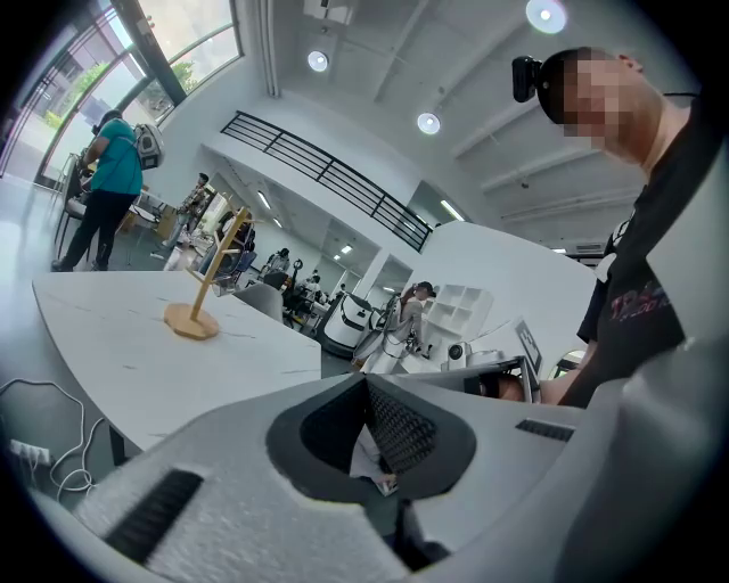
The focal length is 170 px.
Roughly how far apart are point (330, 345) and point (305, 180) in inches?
140.58

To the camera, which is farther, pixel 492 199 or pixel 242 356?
pixel 492 199

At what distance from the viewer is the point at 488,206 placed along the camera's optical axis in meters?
3.86

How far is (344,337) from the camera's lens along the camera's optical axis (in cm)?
285.0

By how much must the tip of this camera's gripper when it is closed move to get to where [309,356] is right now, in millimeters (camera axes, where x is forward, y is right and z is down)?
(513, -220, 210)

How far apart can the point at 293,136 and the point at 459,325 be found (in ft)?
16.86

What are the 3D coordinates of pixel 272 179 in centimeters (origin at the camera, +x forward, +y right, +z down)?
(321.7, -205.2, -247.3)

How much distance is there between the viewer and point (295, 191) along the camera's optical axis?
339.7 centimetres

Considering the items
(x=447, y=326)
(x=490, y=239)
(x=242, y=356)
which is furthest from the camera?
(x=490, y=239)

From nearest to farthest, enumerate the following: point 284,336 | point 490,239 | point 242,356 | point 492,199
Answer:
point 242,356, point 284,336, point 490,239, point 492,199

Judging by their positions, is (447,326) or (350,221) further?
(350,221)

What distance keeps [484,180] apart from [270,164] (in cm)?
518.5

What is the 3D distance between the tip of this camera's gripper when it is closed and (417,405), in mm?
46

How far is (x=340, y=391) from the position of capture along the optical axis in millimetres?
83

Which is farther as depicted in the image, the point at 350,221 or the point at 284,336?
the point at 350,221

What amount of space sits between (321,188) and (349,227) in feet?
3.62

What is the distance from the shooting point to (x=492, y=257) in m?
2.29

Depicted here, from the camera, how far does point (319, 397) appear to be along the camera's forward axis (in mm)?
74

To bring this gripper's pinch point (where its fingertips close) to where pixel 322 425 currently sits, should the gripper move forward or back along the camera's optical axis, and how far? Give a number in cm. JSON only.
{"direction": "back", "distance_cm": 4.5}

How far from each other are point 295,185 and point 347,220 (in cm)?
145.4

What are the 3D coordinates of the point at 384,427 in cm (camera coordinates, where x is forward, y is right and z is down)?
(7.9, 1.1, 7.6)

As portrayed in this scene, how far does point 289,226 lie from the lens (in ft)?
16.86

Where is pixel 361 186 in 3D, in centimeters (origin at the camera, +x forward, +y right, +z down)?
(365.3, -5.8, -239.9)

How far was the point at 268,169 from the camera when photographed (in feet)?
10.32

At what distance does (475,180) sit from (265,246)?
6340mm

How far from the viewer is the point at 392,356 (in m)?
1.80

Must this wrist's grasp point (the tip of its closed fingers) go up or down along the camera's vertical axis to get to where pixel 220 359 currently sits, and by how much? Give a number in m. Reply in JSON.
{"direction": "down", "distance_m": 0.113}
